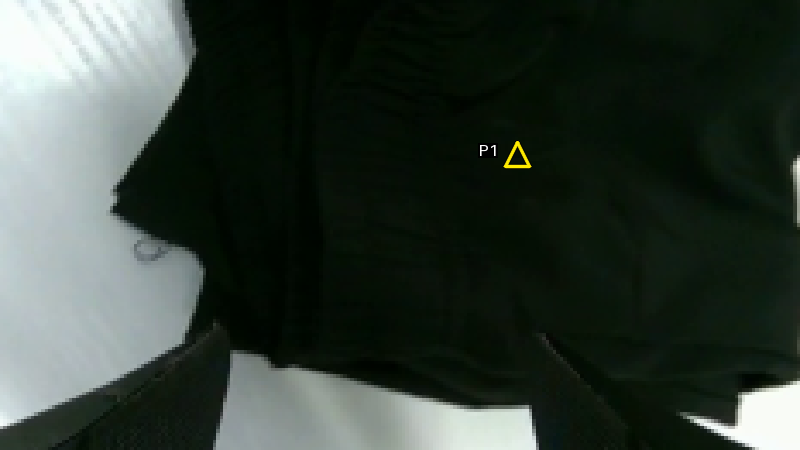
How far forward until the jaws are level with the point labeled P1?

7.1 cm

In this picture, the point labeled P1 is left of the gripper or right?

right

